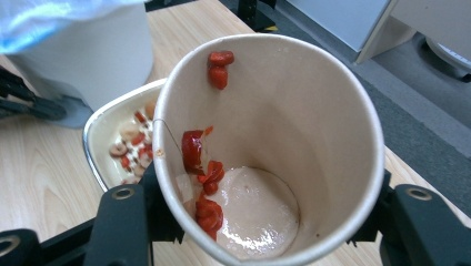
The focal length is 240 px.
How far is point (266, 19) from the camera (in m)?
1.679
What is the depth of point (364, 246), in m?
0.306
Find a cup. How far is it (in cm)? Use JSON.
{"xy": [278, 137], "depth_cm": 15.6}
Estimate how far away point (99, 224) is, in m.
0.056
